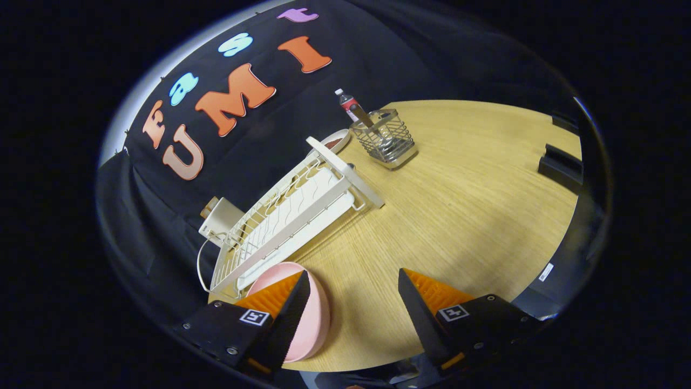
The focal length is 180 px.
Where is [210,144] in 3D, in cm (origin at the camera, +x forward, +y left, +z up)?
(60.8, 67.6, 31.7)

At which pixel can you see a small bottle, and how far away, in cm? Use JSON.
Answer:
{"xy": [346, 101], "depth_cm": 52.8}

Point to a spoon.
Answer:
[364, 120]

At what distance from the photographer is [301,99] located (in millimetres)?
626

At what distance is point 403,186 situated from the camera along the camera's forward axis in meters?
0.288

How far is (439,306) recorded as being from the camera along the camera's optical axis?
0.261 feet

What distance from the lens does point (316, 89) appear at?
0.613 metres

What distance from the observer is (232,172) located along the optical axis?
2.403 feet

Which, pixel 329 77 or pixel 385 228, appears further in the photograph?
pixel 329 77

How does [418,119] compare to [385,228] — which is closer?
[385,228]

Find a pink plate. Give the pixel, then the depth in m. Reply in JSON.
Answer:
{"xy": [313, 319], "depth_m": 0.183}

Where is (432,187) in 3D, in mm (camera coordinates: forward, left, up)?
(248, -125, 25)

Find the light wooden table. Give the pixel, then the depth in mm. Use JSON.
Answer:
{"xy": [459, 216], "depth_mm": 187}

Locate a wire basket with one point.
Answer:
(386, 139)

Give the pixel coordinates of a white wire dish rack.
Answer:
(286, 216)

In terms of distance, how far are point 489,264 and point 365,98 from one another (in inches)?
33.01

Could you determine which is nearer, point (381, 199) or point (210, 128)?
point (381, 199)

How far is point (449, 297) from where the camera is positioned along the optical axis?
8.6 centimetres

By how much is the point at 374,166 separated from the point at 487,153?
0.797ft

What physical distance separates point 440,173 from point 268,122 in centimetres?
73.1

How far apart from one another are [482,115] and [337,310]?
540mm

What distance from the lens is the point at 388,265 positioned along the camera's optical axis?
20.0 centimetres

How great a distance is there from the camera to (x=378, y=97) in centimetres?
69.0
